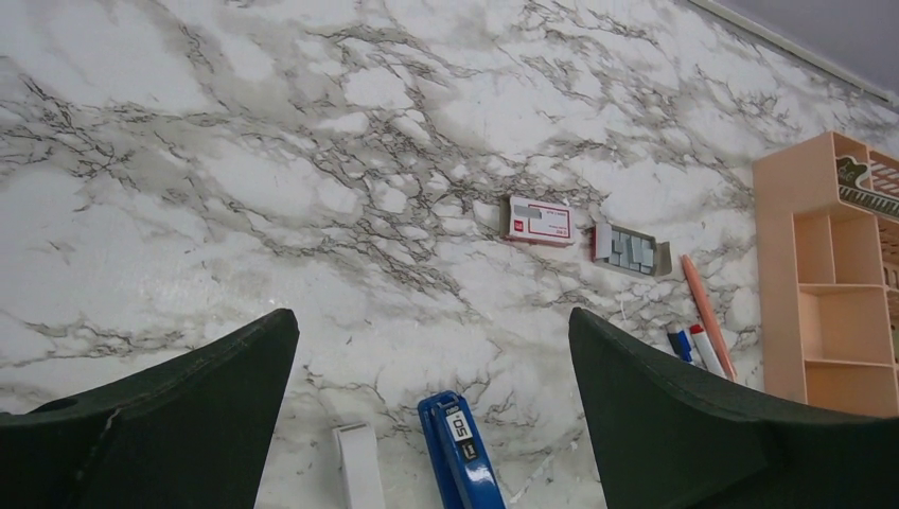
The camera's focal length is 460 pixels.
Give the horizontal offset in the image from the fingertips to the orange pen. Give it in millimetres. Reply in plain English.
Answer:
Around 263 millimeters right.
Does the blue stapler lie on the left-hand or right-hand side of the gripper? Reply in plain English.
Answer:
The answer is right.
